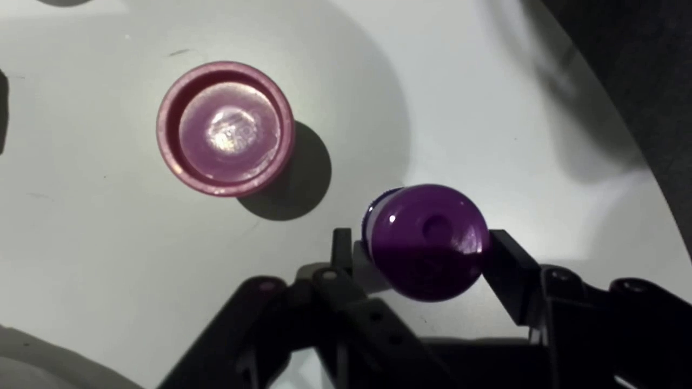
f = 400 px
How far does the camera sit from the surface at (x=398, y=303) (centimetres)? Roughly is fine. Just the number. -> 21
Judge whether the surface at (x=282, y=202) lies more than 8cm away from the camera. Write 1 for yes and 0 for no. -> 1
What's the camera's distance to the surface at (x=511, y=97) (centimetres)? Roughly is fine. Just the number. -> 21
Checking: how far is the surface at (x=398, y=303) from the surface at (x=60, y=22) (centimetres)? Roughly is fine. Just the number. -> 22
The surface at (x=60, y=22) — depth (centimetres)? Roughly is fine. Just the number. -> 20
In this picture, how far from the camera is the surface at (x=387, y=295) (centimetres)? Roughly is fine. Just the number. -> 21
Need depth of the surface at (x=408, y=117) from the camera. Use centimetres. Roughly is fine. Just the number. -> 21
How far away does the surface at (x=18, y=369) sit from the point where this was shot (centimetres)? Roughly is fine. Just the number. -> 19
